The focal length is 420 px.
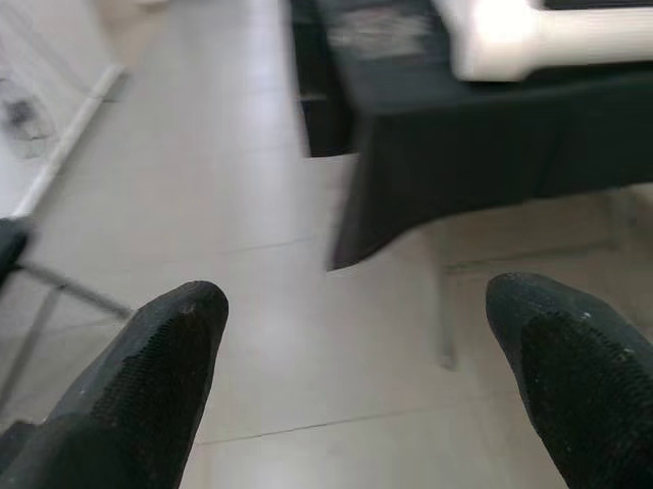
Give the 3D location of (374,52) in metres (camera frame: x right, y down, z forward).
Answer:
(0.043, -0.202, 0.438)

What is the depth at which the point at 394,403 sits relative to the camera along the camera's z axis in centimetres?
91.5

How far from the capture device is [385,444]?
860 millimetres

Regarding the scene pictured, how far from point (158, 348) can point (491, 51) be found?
391mm

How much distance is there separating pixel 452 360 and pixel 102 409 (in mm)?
990

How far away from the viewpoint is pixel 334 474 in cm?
83.3

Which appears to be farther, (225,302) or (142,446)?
(225,302)

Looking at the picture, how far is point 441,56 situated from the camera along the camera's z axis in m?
0.421

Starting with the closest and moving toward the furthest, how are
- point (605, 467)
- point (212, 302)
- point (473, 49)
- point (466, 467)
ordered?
point (605, 467), point (212, 302), point (473, 49), point (466, 467)

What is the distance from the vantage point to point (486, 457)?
2.714 feet

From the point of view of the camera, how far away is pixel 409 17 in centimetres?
49.8

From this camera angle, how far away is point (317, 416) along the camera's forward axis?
3.004 ft

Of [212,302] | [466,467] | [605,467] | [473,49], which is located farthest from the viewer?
[466,467]

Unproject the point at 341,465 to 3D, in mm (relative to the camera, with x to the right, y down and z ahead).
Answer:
(14, 441, 843)

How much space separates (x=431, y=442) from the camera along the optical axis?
0.855 meters

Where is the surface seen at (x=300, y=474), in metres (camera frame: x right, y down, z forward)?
(-0.067, 0.457, 0.838)

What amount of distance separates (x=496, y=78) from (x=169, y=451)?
1.331ft

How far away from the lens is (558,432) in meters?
0.075

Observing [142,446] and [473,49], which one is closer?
[142,446]

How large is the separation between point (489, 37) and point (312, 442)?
2.638 ft

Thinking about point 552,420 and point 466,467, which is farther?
point 466,467

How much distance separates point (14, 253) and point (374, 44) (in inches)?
32.65
